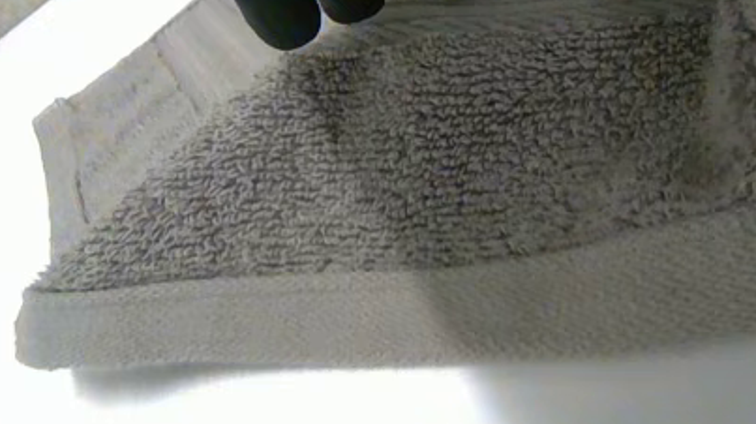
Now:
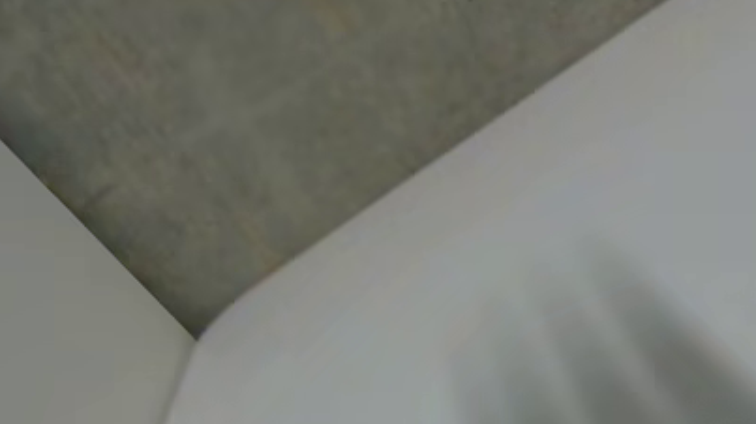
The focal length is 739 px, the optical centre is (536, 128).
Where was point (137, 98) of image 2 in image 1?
out of view
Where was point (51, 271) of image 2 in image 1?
out of view
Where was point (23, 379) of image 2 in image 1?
out of view
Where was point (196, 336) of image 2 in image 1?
out of view
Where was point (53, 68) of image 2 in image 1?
out of view
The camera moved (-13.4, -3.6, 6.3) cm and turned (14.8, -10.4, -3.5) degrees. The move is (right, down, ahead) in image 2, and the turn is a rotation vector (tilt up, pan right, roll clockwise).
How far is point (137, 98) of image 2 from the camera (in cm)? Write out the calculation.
In image 1: out of view, so can't triangulate
Depth by eye: about 57.2 cm
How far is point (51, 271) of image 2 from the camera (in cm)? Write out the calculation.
In image 1: out of view, so can't triangulate
Depth by eye: about 50.3 cm
